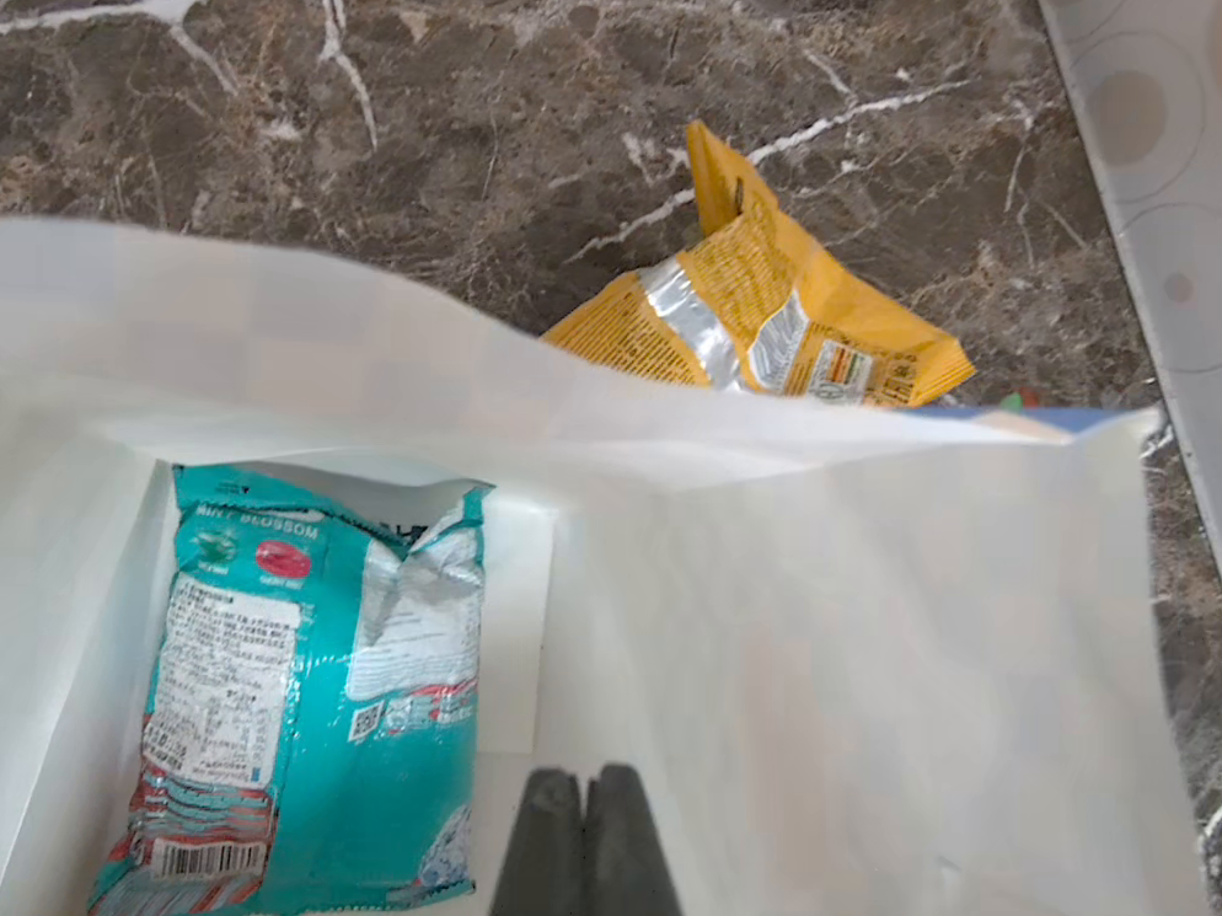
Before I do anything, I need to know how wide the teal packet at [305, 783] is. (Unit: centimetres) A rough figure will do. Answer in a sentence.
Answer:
A grasp on the teal packet at [305, 783] requires a jaw opening of about 11 centimetres.
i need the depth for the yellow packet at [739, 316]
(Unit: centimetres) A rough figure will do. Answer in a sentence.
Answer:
Relative to the camera, the yellow packet at [739, 316] sits at a depth of 33 centimetres.
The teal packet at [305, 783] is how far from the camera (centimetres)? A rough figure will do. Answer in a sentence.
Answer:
The distance from the camera to the teal packet at [305, 783] is 28 centimetres.
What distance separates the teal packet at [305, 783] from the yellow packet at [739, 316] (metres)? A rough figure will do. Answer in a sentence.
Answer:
The direct distance between the teal packet at [305, 783] and the yellow packet at [739, 316] works out to 0.22 metres.
